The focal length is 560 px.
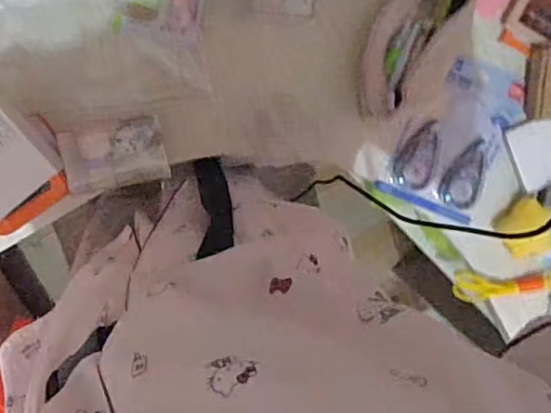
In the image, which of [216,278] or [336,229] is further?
[336,229]

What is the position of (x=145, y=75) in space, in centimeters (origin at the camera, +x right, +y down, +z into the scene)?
(-15.2, -15.2, 62.2)

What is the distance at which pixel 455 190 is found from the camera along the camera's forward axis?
69.6 centimetres

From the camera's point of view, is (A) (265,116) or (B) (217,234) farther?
(A) (265,116)

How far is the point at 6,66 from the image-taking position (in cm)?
58.6

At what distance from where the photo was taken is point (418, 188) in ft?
2.265

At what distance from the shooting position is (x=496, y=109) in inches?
27.46

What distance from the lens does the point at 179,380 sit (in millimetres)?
273

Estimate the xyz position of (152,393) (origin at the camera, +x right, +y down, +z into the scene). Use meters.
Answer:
(-0.059, 0.088, 0.272)

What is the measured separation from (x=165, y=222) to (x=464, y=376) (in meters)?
0.317

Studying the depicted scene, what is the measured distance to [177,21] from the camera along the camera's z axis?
0.592 meters

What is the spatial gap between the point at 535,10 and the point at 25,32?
1.905ft

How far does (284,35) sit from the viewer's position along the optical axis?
609 mm

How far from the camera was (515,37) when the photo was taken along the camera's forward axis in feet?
2.199

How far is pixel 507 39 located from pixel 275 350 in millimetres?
555

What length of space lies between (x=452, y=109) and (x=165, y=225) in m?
0.386

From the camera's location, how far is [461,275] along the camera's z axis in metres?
0.761

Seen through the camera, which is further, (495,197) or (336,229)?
(495,197)

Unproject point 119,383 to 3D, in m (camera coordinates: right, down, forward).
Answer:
(-0.080, 0.089, 0.286)

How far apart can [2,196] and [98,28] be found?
0.727 feet

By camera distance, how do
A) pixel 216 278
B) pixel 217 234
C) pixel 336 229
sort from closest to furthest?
1. pixel 216 278
2. pixel 217 234
3. pixel 336 229

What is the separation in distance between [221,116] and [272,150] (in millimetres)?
75

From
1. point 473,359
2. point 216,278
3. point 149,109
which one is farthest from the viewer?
point 149,109
